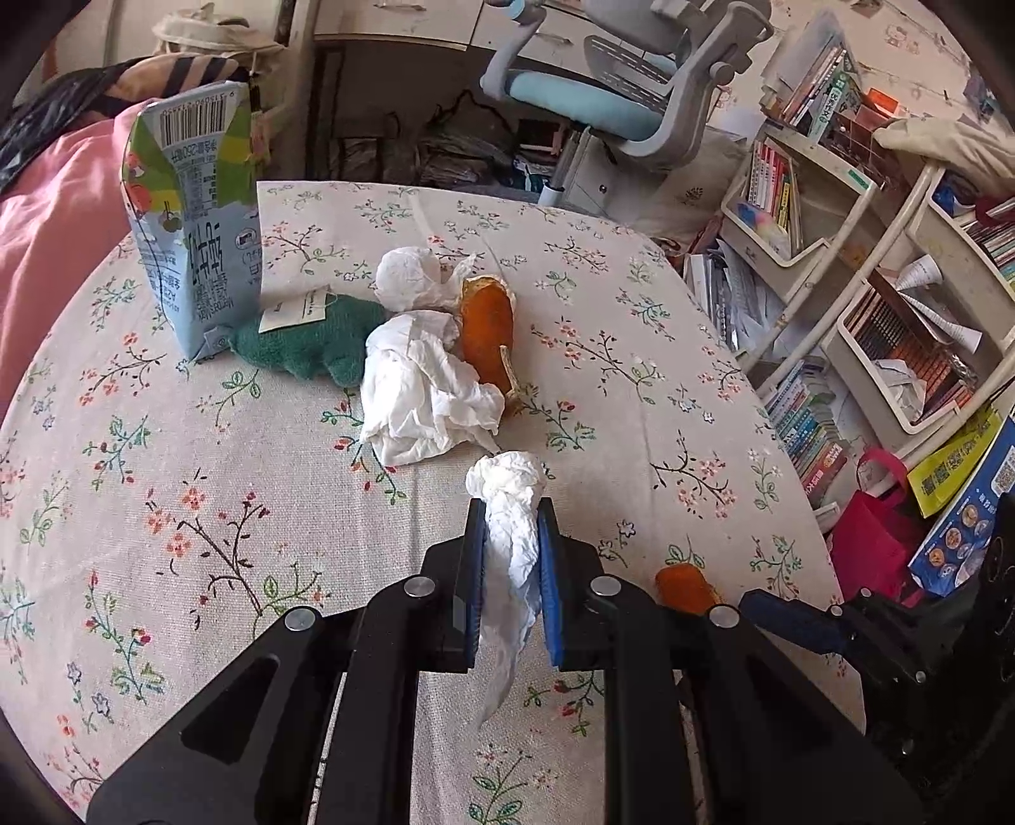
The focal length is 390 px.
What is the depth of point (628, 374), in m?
0.22
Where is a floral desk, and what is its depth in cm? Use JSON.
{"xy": [191, 508], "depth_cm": 10.9}
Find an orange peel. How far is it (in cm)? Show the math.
Pixel: (487, 330)
Opposite edges: (458, 342), (512, 339)
Size in the image = √((512 − 458)² + (342 − 339)²) = 54 px
True size ≈ 2.6 cm
Depth = focal length × true size ÷ size in the image = 390 × 2.6 ÷ 54 = 18.8 cm
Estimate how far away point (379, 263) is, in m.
0.22
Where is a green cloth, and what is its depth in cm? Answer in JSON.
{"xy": [311, 343], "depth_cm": 14.4}
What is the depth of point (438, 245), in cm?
25.0
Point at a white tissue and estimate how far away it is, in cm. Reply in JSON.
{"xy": [511, 540], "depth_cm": 10.1}
